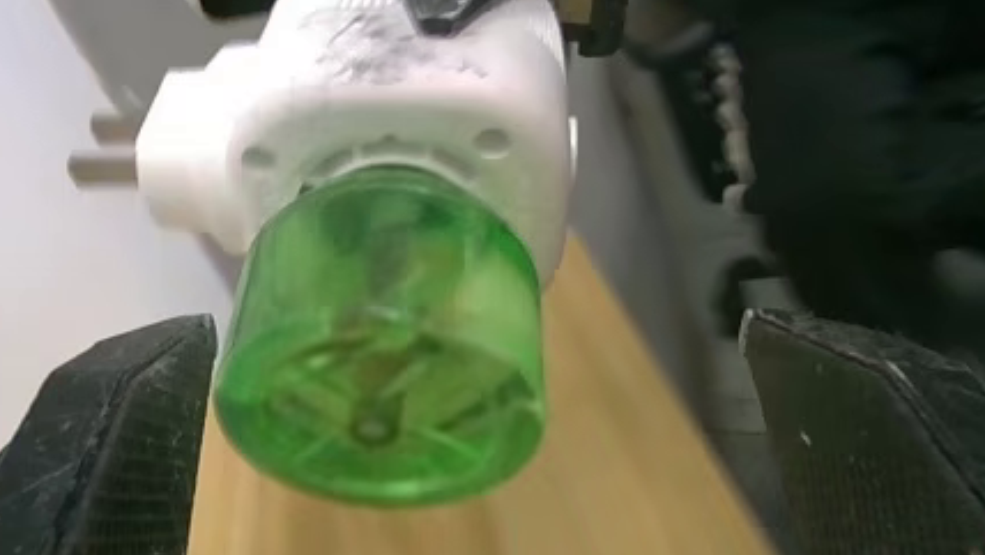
**Question:** How wide must the gripper open to fit around the green liquid bottle? I need it in cm.
**Answer:** 3.5cm

**Question:** At what distance from the camera does the green liquid bottle appear? I need it in cm.
**Answer:** 9.9cm

